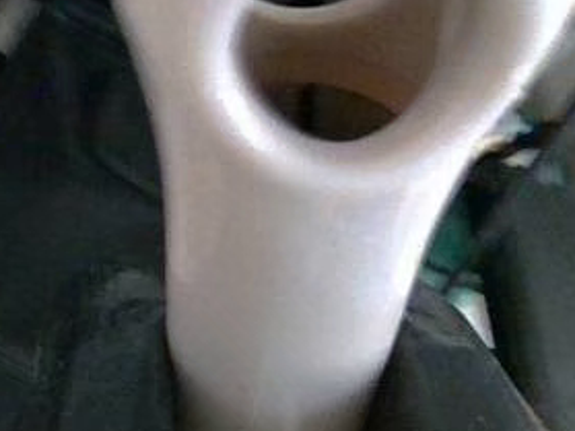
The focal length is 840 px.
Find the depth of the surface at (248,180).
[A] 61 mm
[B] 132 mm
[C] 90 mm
[A] 61 mm
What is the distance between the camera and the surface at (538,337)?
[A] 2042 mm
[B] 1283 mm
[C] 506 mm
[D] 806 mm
[D] 806 mm
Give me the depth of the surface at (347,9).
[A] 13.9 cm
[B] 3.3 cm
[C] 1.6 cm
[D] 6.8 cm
[D] 6.8 cm
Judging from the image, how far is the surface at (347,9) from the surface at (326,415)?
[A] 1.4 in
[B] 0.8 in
[A] 1.4 in
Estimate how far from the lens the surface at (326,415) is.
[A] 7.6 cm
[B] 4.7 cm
[A] 7.6 cm
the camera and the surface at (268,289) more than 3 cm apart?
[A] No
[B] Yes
[B] Yes
